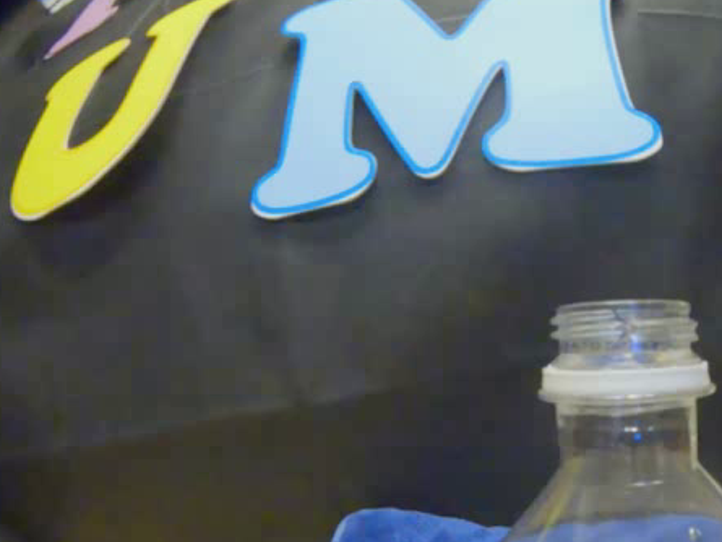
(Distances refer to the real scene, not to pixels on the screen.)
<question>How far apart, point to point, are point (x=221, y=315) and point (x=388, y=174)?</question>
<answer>Around 236 millimeters.</answer>
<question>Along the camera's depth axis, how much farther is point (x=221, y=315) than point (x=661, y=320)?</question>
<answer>About 481 millimeters further away.</answer>
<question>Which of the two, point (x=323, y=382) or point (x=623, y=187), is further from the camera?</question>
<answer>Farther: point (x=323, y=382)</answer>
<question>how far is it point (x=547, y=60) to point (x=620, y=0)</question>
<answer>Roughly 139 millimeters.</answer>
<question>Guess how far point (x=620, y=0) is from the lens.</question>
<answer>The depth is 486 millimeters.</answer>
